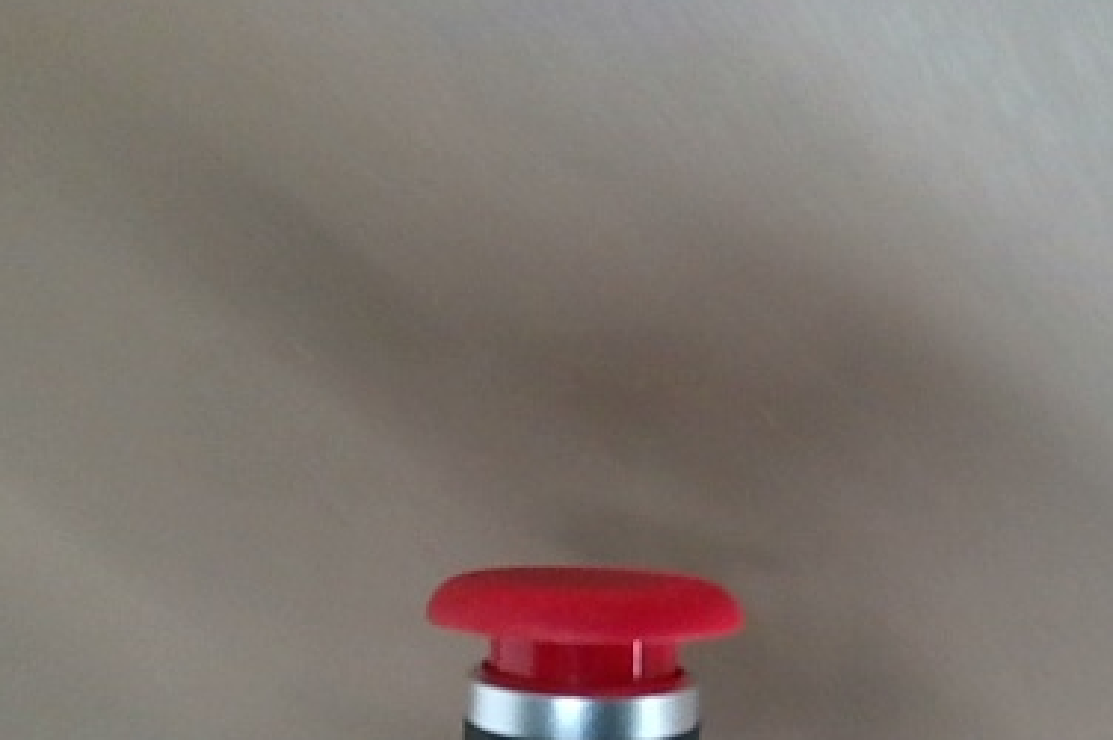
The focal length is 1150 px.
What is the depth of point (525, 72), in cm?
18.4
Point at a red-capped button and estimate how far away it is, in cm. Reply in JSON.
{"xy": [575, 631], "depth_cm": 13.6}
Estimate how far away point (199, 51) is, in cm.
19.0
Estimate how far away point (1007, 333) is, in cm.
18.6
